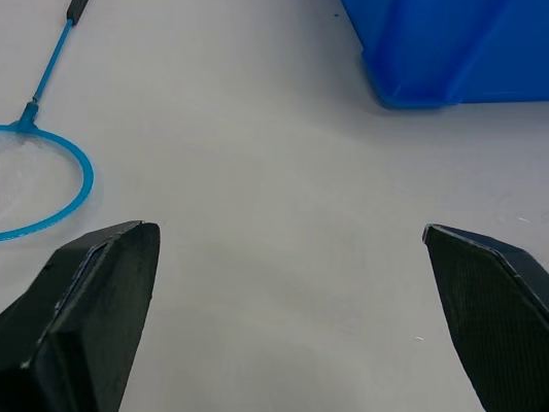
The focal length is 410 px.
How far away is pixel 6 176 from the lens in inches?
6.17

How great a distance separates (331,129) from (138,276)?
5.31 inches

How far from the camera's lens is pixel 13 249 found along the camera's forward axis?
13.8 centimetres

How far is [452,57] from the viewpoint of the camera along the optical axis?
19.6cm

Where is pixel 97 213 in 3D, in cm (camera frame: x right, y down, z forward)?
(-6.5, 0.3, 14.8)

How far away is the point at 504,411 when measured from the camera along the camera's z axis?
66 mm

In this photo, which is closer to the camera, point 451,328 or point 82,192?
point 451,328

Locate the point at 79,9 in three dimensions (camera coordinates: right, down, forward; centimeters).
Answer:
(-11.1, -11.1, 23.1)

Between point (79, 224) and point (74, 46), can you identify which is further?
point (74, 46)

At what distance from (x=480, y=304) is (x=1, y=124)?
192mm

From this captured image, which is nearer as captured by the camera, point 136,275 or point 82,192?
point 136,275

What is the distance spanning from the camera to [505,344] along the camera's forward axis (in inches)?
2.61

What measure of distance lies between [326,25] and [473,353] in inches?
9.16

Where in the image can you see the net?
(19, 174)

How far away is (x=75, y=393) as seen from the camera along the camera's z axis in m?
0.061

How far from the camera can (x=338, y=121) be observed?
0.660 feet

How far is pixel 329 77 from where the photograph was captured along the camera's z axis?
223 mm

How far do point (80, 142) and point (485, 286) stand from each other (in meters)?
0.157
